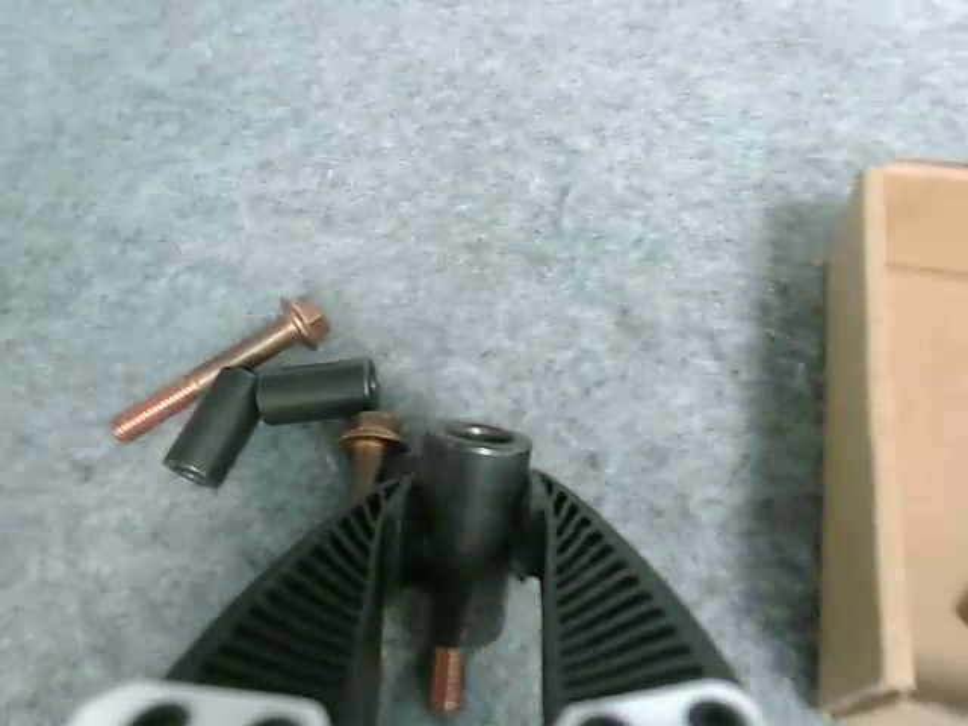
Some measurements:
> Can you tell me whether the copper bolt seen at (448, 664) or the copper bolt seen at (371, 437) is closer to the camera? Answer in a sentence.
The copper bolt seen at (448, 664) is closer to the camera.
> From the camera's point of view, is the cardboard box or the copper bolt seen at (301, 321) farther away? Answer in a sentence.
That would be the copper bolt.
